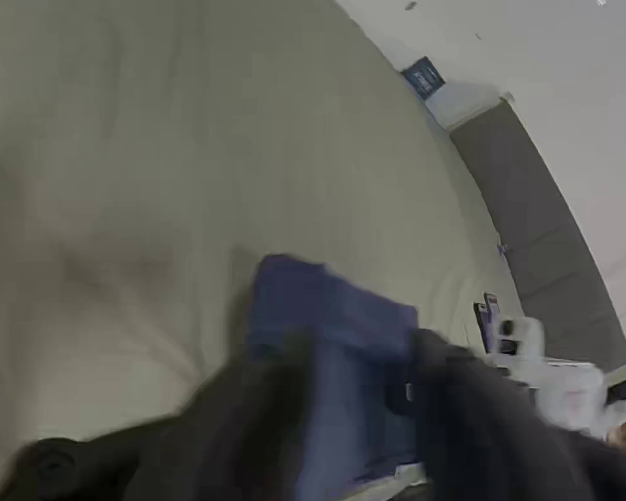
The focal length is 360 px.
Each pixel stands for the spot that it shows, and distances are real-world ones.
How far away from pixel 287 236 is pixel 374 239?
0.173 meters

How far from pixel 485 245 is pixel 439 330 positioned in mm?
566

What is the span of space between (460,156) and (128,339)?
140.6cm

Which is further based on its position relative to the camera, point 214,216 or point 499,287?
point 499,287

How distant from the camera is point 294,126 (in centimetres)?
41.4

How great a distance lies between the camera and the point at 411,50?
1158 mm

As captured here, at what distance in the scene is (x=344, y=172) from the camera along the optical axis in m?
0.475

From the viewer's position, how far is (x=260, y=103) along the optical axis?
0.372 metres

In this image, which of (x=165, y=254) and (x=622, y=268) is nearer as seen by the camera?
(x=165, y=254)

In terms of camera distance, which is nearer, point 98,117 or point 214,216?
point 98,117

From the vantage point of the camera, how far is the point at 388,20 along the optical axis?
1.046 metres

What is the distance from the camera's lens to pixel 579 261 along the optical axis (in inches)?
36.73

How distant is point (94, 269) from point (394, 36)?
49.79 inches

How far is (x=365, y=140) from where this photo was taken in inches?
23.21

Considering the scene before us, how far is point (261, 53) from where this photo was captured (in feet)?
1.356

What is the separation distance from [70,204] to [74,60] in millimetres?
109

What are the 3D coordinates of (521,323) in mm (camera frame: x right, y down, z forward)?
(227, 90, 357)

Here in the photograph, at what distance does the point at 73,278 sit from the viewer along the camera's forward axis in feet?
0.551

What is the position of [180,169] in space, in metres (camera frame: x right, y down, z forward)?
(-0.100, -0.056, 0.255)

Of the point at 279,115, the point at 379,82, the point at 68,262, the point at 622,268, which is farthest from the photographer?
the point at 622,268

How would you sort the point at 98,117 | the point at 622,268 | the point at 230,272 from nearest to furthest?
1. the point at 98,117
2. the point at 230,272
3. the point at 622,268

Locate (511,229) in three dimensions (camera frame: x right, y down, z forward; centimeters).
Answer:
(67.0, -5.2, 110.7)

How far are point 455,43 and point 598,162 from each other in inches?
61.67
